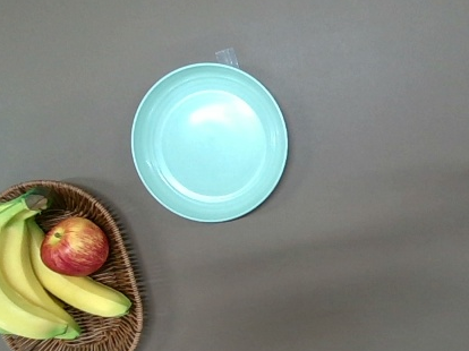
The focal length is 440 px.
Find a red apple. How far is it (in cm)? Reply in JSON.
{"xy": [76, 246], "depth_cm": 53.0}
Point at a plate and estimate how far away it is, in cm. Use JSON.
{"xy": [209, 127], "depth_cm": 56.6}
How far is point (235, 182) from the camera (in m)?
0.57
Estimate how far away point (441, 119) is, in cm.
55.6
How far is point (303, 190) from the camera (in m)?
0.58
